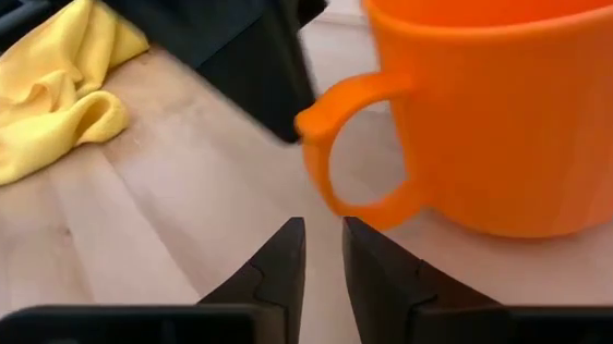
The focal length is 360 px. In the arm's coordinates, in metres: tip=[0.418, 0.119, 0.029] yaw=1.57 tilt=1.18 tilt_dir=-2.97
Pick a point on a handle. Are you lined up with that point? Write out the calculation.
Handle: at (367, 89)
Where the gripper would land, going straight down: (365, 294)
Error right in the picture ≈ 0.022 m
Error up in the picture ≈ 0.016 m
Picture right, in the arm's axes = (cos(yaw), sin(yaw)) = (cos(1.57), sin(1.57)) = (0.001, 1.000)
Picture up, in the arm's axes = (-sin(yaw), cos(yaw)) = (-1.000, 0.001)
Move = error right × picture right + error up × picture up = 0.022 × (0.001, 1.000) + 0.016 × (-1.000, 0.001) = (-0.016, 0.022) m
Target = tip + move = (0.418, 0.119) + (-0.016, 0.022) = (0.402, 0.141) m
Length of the move = √((-0.016)² + 0.022²) = 0.027 m
Lined up (within 0.02 m)? 0.027 ≥ 0.02, so no
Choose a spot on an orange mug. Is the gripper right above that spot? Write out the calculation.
Orange mug: at (509, 80)
Where the gripper would land, going straight down: (365, 294)
Error right in the picture ≈ 0.051 m
Error up in the picture ≈ 0.003 m
Picture right, in the arm's axes = (cos(yaw), sin(yaw)) = (cos(1.57), sin(1.57)) = (0.001, 1.000)
Picture up, in the arm's axes = (-sin(yaw), cos(yaw)) = (-1.000, 0.001)
Move = error right × picture right + error up × picture up = 0.051 × (0.001, 1.000) + 0.003 × (-1.000, 0.001) = (-0.003, 0.051) m
Target = tip + move = (0.418, 0.119) + (-0.003, 0.051) = (0.415, 0.170) m
Length of the move = √((-0.003)² + 0.051²) = 0.051 m
Lined up (within 0.02 m)? 0.051 ≥ 0.02, so no
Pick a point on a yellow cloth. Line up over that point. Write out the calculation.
Yellow cloth: at (49, 113)
Where the gripper would land, going straight down: (365, 294)
Error right in the picture ≈ -0.286 m
Error up in the picture ≈ 0.226 m
Picture right, in the arm's axes = (cos(yaw), sin(yaw)) = (cos(1.57), sin(1.57)) = (0.001, 1.000)
Picture up, in the arm's axes = (-sin(yaw), cos(yaw)) = (-1.000, 0.001)
Move = error right × picture right + error up × picture up = -0.286 × (0.001, 1.000) + 0.226 × (-1.000, 0.001) = (-0.226, -0.286) m
Target = tip + move = (0.418, 0.119) + (-0.226, -0.286) = (0.192, -0.167) m
Length of the move = √((-0.226)² + (-0.286)²) = 0.365 m
Already lined up (within 0.02 m)? 0.365 ≥ 0.02, so no
